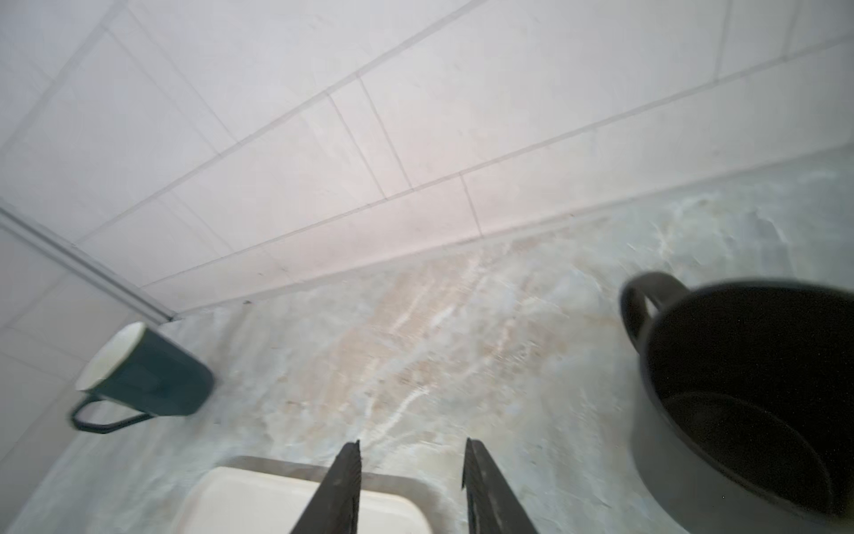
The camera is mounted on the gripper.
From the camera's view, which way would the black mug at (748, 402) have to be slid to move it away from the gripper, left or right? Right
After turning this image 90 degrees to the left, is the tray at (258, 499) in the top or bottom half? Bottom
